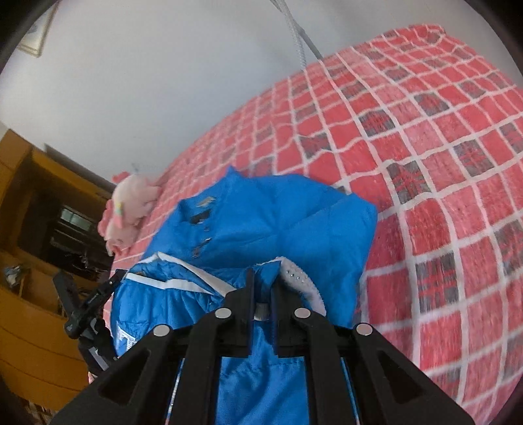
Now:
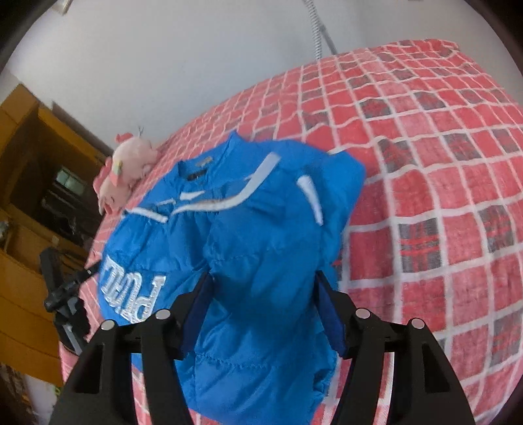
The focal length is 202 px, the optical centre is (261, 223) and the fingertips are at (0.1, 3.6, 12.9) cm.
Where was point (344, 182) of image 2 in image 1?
[359, 234]
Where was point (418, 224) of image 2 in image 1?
[435, 260]
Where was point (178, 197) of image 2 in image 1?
[185, 244]
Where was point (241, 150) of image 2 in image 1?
[241, 189]
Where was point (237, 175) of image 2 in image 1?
[243, 219]
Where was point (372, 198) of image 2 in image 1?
[387, 236]
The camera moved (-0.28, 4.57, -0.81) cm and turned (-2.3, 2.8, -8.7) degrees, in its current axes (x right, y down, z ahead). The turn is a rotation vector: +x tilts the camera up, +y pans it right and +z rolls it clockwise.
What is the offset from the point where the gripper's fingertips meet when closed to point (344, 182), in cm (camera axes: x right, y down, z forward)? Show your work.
Match in image 1: (359, 234)
Lens distortion: too large to triangulate
Depth ≈ 14.9 cm
Right of the camera ≈ 6.6 cm
Down from the camera ≈ -3.2 cm
From the fingertips = (right, down, depth) - fingertips = (6.6, -3.2, 14.9) - (0.1, 3.6, 12.9) = (6.5, -6.8, 2.0) cm
Would the fingertips close on that exact spot? no
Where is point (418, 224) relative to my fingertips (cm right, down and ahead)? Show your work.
Match in image 1: (435, 260)
Lens distortion: too large to triangulate
Depth ≈ 13.3 cm
Right of the camera ≈ 13.4 cm
Down from the camera ≈ 0.1 cm
From the fingertips = (right, down, depth) - fingertips = (13.4, 0.1, 13.3) - (0.1, 3.6, 12.9) = (13.3, -3.5, 0.4) cm
Would the fingertips close on that exact spot? no
